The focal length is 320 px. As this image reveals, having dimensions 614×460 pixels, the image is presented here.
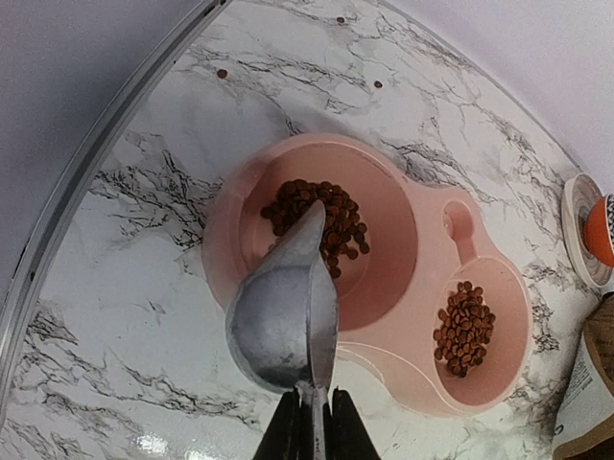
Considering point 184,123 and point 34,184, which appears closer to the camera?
point 34,184

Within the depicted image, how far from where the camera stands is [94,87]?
0.193 m

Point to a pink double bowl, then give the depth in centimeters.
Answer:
(231, 205), 18.2 centimeters

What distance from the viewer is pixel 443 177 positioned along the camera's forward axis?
1.004 feet

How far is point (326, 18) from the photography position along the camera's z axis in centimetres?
30.1

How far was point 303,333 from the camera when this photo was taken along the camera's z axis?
9.4 cm

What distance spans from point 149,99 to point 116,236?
4.52 inches

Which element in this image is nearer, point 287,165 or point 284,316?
point 284,316

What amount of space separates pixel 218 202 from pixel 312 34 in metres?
0.217

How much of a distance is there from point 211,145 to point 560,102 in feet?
1.689

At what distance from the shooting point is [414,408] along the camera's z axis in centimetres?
23.7

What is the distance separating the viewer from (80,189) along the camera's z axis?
0.197 m

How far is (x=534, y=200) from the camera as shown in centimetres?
35.9

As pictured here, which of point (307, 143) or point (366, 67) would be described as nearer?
point (307, 143)

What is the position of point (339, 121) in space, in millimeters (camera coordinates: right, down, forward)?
(23, -103, 277)

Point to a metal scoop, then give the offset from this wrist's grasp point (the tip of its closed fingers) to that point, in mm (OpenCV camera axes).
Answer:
[285,310], offset (-9, -30, 5)

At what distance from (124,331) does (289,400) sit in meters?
0.166

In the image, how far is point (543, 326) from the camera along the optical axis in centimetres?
32.6

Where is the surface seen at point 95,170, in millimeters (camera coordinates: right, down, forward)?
(-164, -50, 203)
